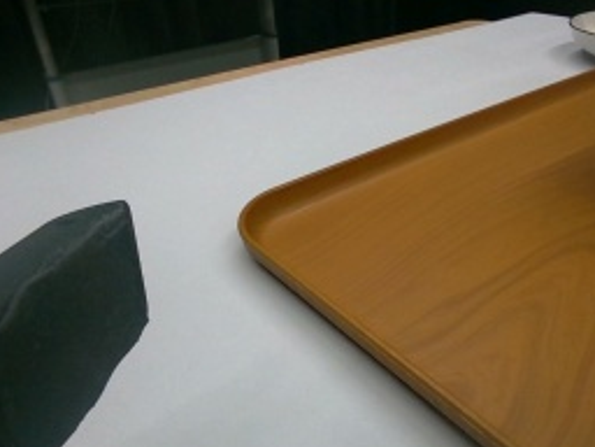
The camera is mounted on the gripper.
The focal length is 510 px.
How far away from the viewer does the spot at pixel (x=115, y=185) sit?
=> Roughly 30.2 cm.
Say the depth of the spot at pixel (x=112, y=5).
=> Roughly 148.7 cm.
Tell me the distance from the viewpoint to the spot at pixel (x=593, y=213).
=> Its depth is about 23.1 cm.
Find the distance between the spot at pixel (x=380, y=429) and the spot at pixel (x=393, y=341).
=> The distance is about 3.6 cm.
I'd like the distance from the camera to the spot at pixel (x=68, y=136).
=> It's roughly 37.7 cm from the lens.
